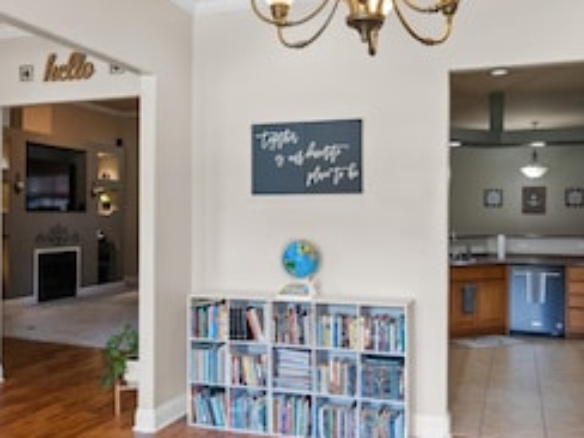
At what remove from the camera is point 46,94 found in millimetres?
4956

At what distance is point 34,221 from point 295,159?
19.9ft

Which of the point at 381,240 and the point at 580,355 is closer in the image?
the point at 381,240

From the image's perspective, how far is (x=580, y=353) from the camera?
6.27 metres

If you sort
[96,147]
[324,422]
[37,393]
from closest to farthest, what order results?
[324,422], [37,393], [96,147]

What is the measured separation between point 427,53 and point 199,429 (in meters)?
2.87

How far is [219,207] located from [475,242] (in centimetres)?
466

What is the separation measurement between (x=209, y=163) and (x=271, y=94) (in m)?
0.69

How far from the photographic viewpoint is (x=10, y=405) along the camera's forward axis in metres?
4.52

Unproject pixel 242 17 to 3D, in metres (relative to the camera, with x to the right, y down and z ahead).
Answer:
(-0.36, -1.44, 4.33)

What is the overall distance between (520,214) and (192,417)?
7.37 meters

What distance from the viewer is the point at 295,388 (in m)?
4.00

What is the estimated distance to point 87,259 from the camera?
1027cm

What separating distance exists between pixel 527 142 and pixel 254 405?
5.72 meters

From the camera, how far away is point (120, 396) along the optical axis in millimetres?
4405

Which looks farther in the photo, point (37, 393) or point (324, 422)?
point (37, 393)

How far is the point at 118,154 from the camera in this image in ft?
36.6

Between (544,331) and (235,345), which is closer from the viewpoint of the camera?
(235,345)

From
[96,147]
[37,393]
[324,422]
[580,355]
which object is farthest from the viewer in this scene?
[96,147]

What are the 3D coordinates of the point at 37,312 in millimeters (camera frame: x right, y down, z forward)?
(-3461, 1240, 8373)

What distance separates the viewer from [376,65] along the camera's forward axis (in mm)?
4035

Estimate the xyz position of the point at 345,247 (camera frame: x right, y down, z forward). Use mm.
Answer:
(357, 183, 4180)

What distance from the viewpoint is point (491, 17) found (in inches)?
150
